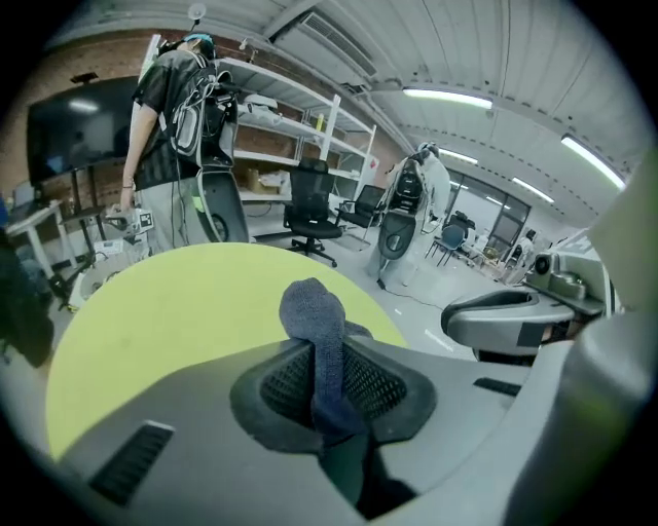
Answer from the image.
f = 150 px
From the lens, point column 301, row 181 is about 166.9 cm away.
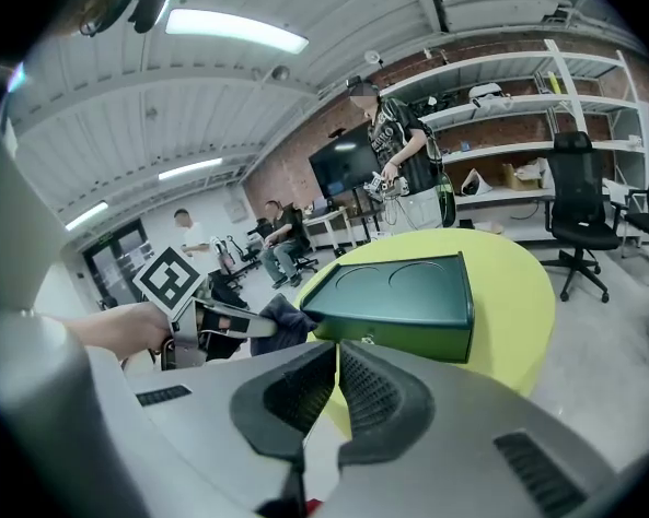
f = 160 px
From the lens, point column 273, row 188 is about 411.6 cm away.
